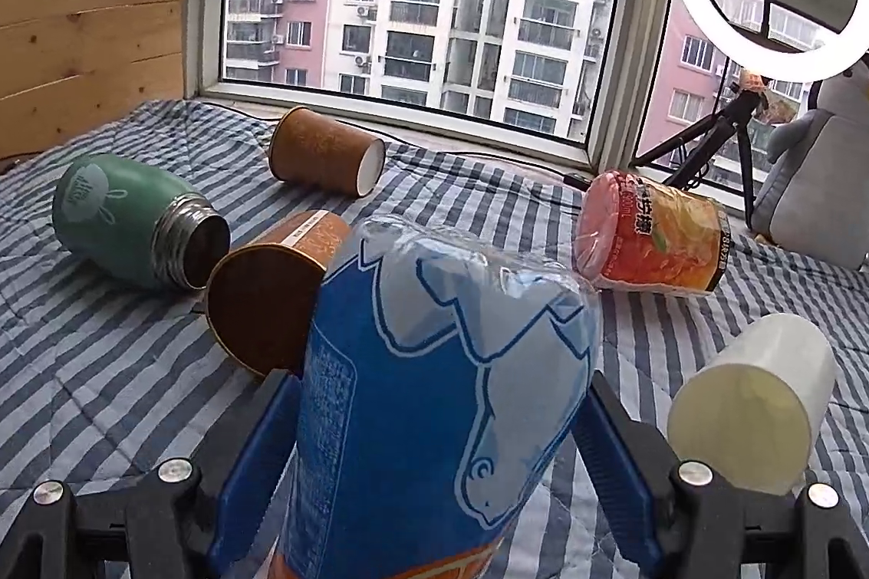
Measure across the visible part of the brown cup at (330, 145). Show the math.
Actual span ~ 5.7 cm
Opposite edges: (315, 185), (339, 122)
Apparent span = sqrt((339 - 315)**2 + (185 - 122)**2) = 67 px
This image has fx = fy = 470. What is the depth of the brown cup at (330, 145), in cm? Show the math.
Depth = focal length * actual span / apparent span = 470 * 5.7 / 67 = 40.0 cm
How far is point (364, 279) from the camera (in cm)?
8.5
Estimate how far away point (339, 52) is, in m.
0.687
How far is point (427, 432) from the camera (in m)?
0.079
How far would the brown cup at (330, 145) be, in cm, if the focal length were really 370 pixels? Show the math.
Depth = focal length * actual span / apparent span = 370 * 5.7 / 67 = 31.5 cm
